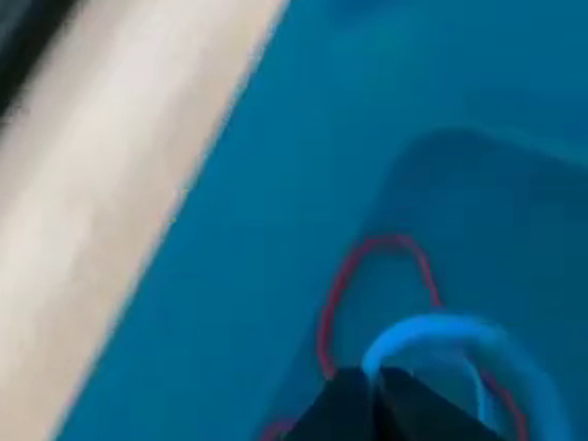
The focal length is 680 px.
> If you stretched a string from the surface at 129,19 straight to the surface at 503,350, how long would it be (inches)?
6.8 inches
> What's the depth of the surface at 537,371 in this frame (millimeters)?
159 millimeters
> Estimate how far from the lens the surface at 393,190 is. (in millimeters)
188 millimeters
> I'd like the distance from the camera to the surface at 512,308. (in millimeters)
167 millimeters
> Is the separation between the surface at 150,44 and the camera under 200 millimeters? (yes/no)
No
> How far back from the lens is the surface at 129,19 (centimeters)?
24.7 centimeters
